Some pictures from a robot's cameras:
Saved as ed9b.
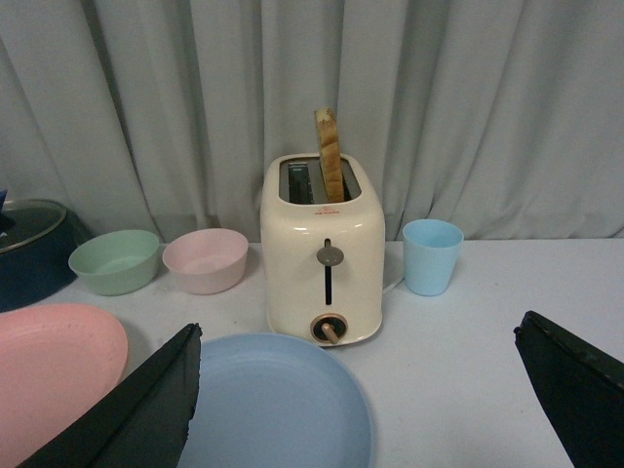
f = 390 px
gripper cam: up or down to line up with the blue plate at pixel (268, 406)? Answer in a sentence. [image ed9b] To point right at the blue plate at pixel (268, 406), the image-frame shift for the gripper is down.
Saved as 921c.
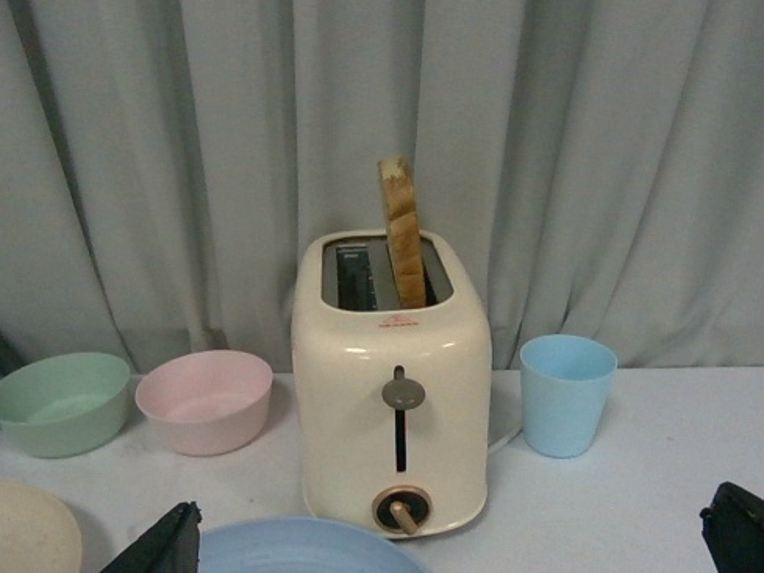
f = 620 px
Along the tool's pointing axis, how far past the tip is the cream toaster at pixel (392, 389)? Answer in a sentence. In the gripper's forward direction, the gap from the tips to the cream toaster at pixel (392, 389) measures 22.8 centimetres.
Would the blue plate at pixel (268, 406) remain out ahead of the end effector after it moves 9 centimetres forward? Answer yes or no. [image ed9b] yes
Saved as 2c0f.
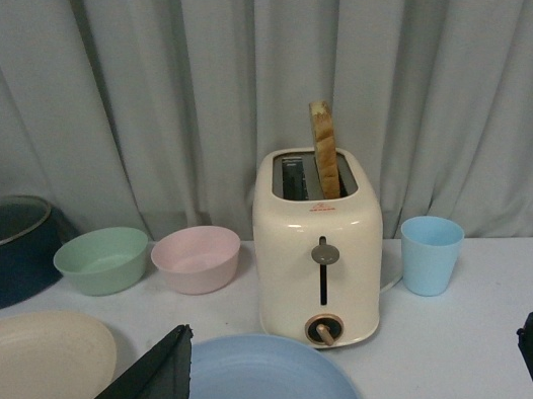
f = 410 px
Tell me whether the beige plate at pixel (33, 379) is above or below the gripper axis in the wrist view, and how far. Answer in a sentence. The vertical component of the beige plate at pixel (33, 379)'s offset from the gripper axis, in the wrist image, is 26.0 centimetres down.
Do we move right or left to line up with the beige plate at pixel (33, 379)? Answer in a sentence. To line up with the beige plate at pixel (33, 379), the gripper must shift left.
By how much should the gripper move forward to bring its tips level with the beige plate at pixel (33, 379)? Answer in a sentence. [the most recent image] Depth-wise, along the approach, the beige plate at pixel (33, 379) lies in front of the fingers by 20.3 centimetres.
